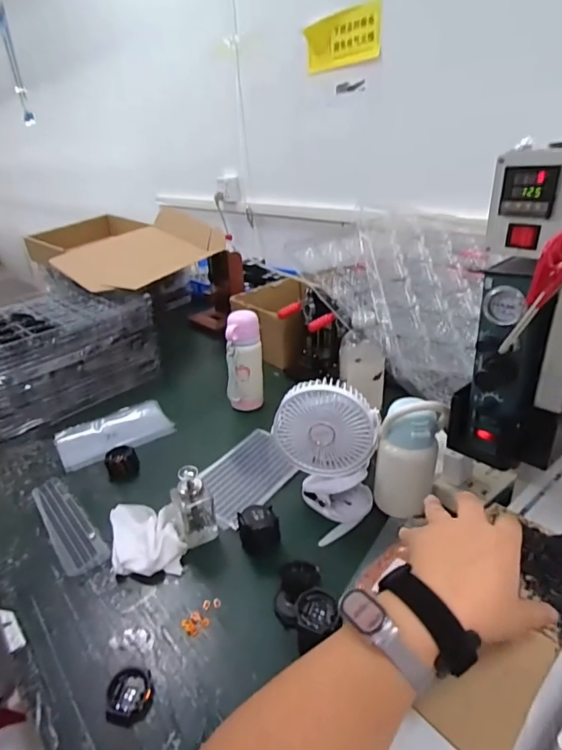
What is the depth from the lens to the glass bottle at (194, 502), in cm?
66.9
